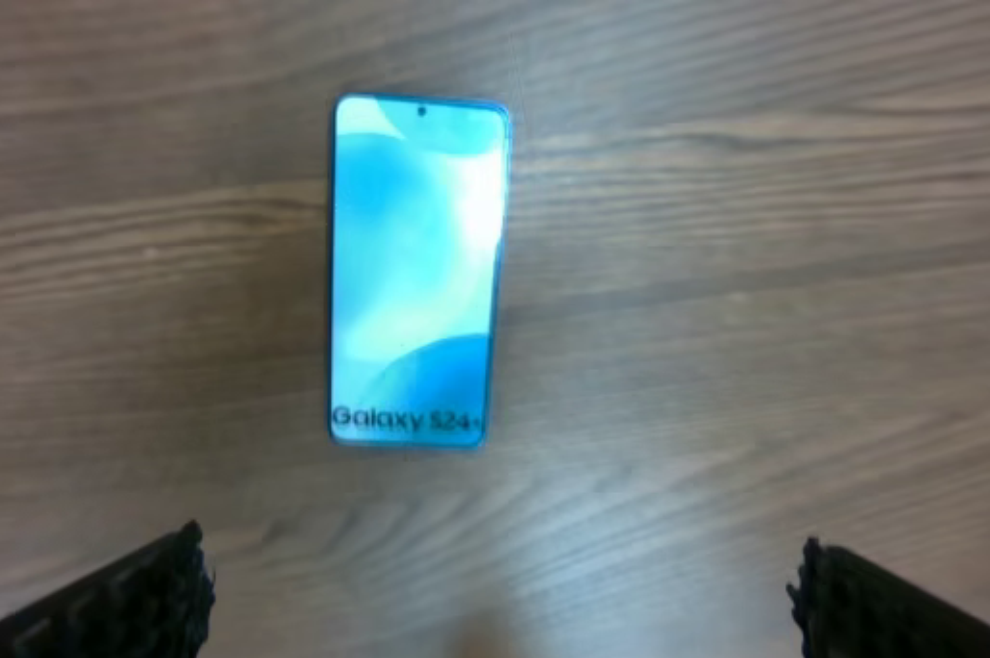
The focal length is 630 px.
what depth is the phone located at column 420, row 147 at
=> Approximately 26.9 centimeters
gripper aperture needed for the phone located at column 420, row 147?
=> Approximately 7.4 centimeters
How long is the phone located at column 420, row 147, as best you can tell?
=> Approximately 15.7 centimeters
